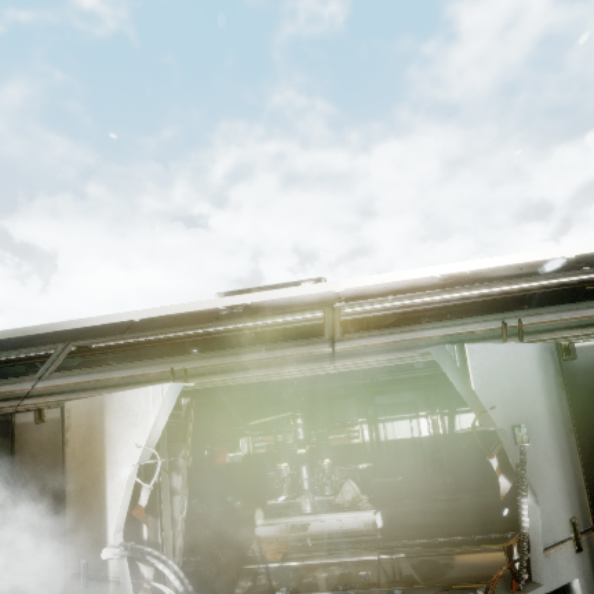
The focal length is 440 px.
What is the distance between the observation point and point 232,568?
26.1 ft

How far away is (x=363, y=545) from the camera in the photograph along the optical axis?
8532 millimetres

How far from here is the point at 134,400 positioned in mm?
3907

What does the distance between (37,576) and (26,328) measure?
5260 millimetres

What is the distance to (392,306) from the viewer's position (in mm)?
5832

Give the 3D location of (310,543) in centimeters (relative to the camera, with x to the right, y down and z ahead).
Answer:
(30, 536, 901)

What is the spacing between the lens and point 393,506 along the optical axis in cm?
978

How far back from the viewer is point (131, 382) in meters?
4.96

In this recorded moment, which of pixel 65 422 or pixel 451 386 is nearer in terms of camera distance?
pixel 65 422

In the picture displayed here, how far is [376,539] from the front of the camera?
885 centimetres

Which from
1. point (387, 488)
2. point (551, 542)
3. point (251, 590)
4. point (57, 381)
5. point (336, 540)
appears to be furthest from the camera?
point (387, 488)

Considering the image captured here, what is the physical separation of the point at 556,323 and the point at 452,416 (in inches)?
315

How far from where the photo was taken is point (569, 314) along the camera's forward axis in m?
4.39

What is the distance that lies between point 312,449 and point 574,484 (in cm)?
931

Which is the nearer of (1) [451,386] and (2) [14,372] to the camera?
(2) [14,372]

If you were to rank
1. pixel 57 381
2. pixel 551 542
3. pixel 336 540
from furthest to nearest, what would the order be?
pixel 336 540 > pixel 57 381 > pixel 551 542

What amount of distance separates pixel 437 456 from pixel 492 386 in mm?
9038

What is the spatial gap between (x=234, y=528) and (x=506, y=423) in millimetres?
8727

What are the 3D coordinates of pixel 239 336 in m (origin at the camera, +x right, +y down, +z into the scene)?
(-1.24, 0.93, 9.61)

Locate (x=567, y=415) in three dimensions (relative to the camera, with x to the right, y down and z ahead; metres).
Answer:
(2.37, 1.05, 3.66)

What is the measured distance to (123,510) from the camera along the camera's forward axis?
3.81m

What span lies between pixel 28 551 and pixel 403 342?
4.49m

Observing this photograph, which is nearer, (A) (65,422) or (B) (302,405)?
(A) (65,422)
